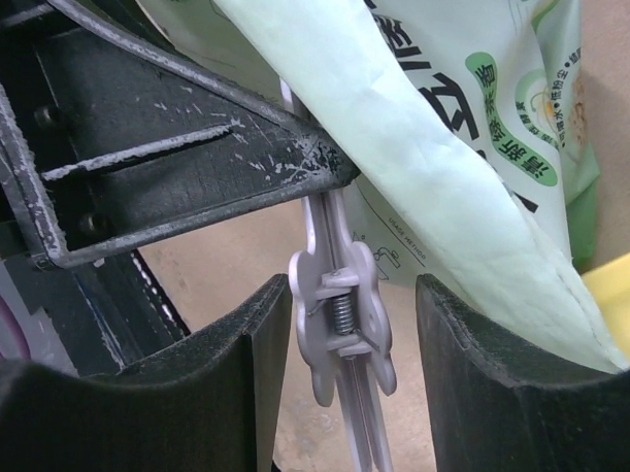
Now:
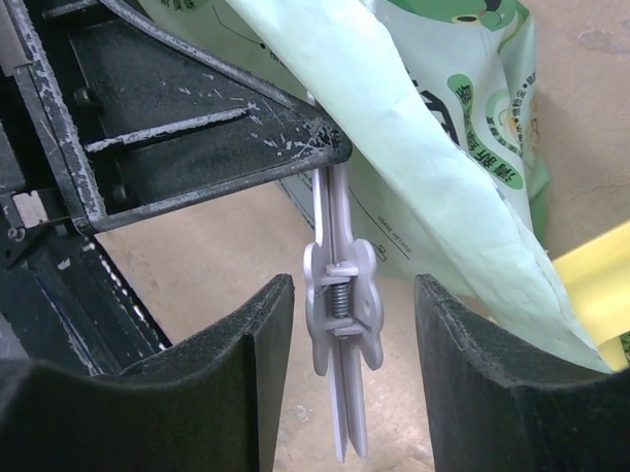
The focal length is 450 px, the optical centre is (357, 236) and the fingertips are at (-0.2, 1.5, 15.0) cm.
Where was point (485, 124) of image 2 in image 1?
[513, 110]
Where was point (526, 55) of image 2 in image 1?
[569, 28]
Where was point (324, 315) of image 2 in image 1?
[324, 333]
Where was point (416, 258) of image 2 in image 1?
[430, 265]
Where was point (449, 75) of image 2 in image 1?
[467, 54]
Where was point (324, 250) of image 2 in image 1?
[319, 257]
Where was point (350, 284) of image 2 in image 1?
[352, 295]
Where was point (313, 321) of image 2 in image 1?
[306, 342]
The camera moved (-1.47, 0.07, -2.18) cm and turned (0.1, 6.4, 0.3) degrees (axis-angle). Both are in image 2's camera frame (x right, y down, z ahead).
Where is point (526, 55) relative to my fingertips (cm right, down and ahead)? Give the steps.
Match in image 1: (569, 28)
Lens distortion: small
Corrected for the turn = (569, 28) rotated by (-0.1, -6.4, -0.3) degrees = (509, 37)
Disparity in y = 37 - 55 = -18 px
Pixels from centre = 37 - 236 = -199 px
Depth = (focal length * move down - pixels from centre * move ahead) / disparity = (450 * 0.07 - (-199) * (-2.18)) / (-18) = (31.5 - 433.82) / (-18) = -402.32 / (-18) = 22.4 cm
Right of the camera = (x - centre x) * depth / focal length = (526 - 357) * 22.4 / 450 = 8.4 cm
Down from the camera = (y - centre y) * depth / focal length = (55 - 236) * 22.4 / 450 = -9.0 cm
Offset = (right, down, depth) - fingertips = (8.4, -9.0, 22.4) - (-0.2, 1.5, 15.0) = (8.6, -10.5, 7.4) cm
Between the fingers? no
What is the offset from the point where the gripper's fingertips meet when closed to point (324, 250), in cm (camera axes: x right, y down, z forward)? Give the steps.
Match in image 1: (319, 257)
Lens distortion: small
Corrected for the turn = (319, 257) rotated by (-0.1, -6.4, -0.3) degrees = (268, 258)
Disparity in x = 268 - 324 = -56 px
Pixels from centre = 268 - 357 = -89 px
Depth = (focal length * move right - pixels from centre * move ahead) / disparity = (450 * (-1.47) - (-89) * (-2.18)) / (-56) = (-661.5 - 194.02) / (-56) = -855.52 / (-56) = 15.3 cm
Right of the camera = (x - centre x) * depth / focal length = (324 - 357) * 15.3 / 450 = -1.1 cm
Down from the camera = (y - centre y) * depth / focal length = (250 - 236) * 15.3 / 450 = 0.5 cm
Offset = (right, down, depth) - fingertips = (-1.1, 0.5, 15.3) - (-0.2, 1.5, 15.0) = (-0.9, -1.0, 0.3) cm
Between the fingers? maybe
